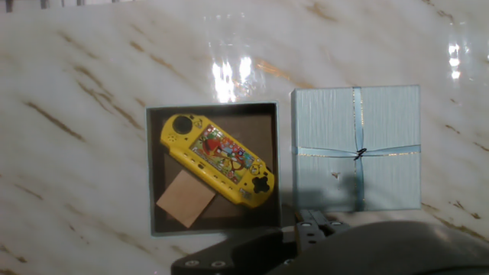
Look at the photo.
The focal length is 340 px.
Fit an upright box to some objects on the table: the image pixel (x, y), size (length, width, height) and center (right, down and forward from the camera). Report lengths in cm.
- light blue gift box lid: [354, 148]; [15.3, 15.0, 3.3]; [13.6, 1.5, 43.0] cm

